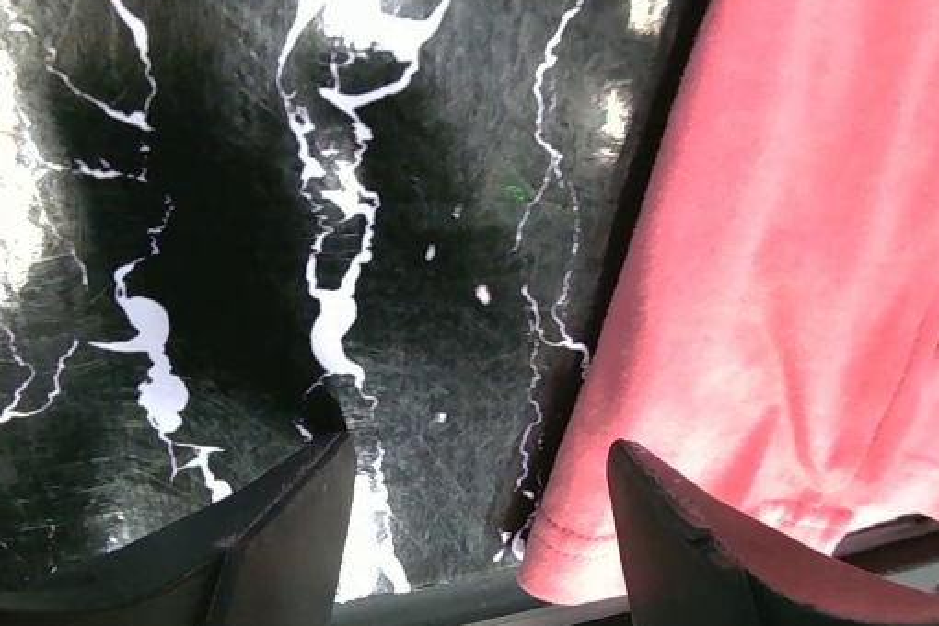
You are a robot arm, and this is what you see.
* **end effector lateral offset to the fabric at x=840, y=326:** Right: 90 mm.
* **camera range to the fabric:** 180 mm.
